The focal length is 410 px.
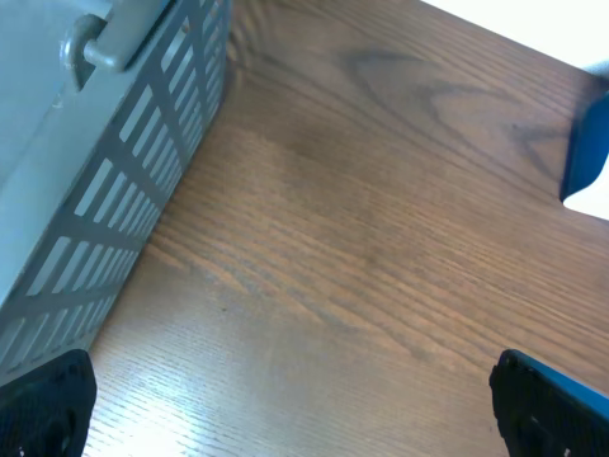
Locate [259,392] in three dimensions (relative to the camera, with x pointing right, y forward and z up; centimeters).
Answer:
(-4.1, 36.6, -14.7)

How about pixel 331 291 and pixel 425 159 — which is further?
pixel 425 159

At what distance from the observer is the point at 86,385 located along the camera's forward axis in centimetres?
9.4

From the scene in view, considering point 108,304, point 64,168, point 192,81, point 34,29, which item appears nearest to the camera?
point 64,168

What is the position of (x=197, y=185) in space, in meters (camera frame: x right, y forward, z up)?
(-0.101, 0.385, 0.040)

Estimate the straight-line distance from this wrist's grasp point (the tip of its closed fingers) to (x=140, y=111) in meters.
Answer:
0.144

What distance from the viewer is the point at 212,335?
1.207 ft

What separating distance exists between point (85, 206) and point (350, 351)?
0.908ft

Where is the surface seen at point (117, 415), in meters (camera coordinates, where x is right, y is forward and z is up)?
(-0.162, 0.348, -0.162)

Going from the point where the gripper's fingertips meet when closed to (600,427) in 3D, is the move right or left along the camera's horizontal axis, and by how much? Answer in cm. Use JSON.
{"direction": "right", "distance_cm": 4.9}

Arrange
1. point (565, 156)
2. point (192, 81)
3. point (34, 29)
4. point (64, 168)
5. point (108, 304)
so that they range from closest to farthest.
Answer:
point (64, 168), point (192, 81), point (108, 304), point (34, 29), point (565, 156)

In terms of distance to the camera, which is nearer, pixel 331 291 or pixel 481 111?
pixel 331 291

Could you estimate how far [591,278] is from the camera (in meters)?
0.422

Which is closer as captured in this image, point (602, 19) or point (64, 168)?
point (64, 168)

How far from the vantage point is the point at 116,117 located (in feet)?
0.522

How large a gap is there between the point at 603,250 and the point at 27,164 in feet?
1.629

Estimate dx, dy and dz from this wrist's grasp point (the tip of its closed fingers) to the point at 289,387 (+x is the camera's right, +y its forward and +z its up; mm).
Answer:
(-9, 275, -110)

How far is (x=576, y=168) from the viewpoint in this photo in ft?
1.374

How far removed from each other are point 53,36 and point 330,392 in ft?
1.392

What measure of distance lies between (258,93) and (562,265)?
13.77 inches

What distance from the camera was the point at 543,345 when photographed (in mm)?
405

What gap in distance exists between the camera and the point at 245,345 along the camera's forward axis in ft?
1.215

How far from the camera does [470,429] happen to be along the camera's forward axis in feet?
1.264

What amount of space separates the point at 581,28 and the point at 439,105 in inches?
5.88

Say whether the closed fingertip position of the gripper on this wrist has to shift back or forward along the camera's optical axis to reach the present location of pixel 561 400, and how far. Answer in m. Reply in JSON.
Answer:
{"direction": "back", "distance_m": 0.024}

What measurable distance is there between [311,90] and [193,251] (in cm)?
19.6

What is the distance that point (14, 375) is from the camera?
0.596 feet
